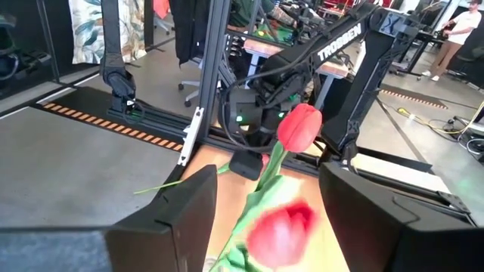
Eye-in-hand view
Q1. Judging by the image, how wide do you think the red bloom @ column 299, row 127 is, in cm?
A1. Around 4.6cm, I'd say.

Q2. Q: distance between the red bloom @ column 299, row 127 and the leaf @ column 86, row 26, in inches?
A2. I get 120.7in.

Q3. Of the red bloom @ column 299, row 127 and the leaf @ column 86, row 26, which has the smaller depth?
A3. The closer one is the red bloom.

